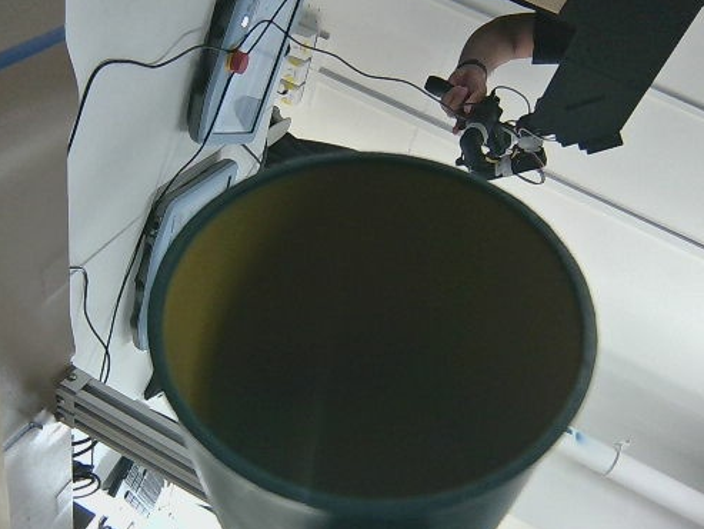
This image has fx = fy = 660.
Between the spot at pixel (497, 255) and the spot at pixel (4, 388), the one closer to the camera is the spot at pixel (497, 255).
The spot at pixel (203, 283) lies at roughly 5.2 in from the camera.
The distance from the camera to the spot at pixel (12, 123) comes out to 17.1 in.
From the viewpoint of this photo, the spot at pixel (274, 292) is 6.0 in away.
Going straight from the spot at pixel (253, 122) to the spot at pixel (203, 283) covers 38.6 in.
From the look of it, the spot at pixel (253, 122) is 42.3 in from the camera.
